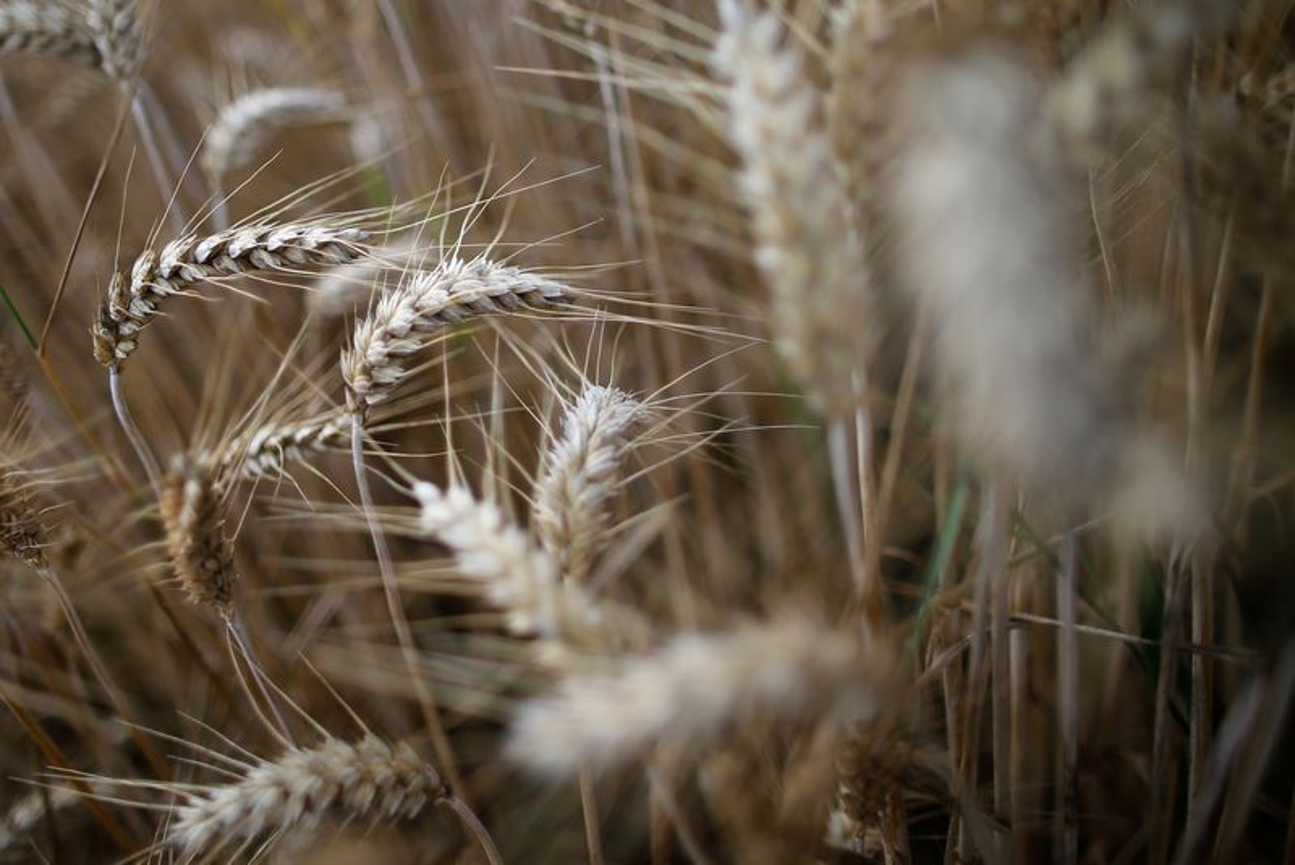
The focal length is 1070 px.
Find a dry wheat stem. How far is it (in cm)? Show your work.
Location: (400, 616)
Endpoints: (352, 415), (458, 794)
Size in the image = √((458 − 352)² + (794 − 415)²) = 394 px
True size ≈ 12.0 cm
Depth = focal length × true size / size in the image = 1070 × 12.0 / 394 = 32.6 cm
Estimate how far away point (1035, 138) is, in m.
0.206
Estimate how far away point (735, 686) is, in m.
0.209
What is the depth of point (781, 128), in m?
0.213
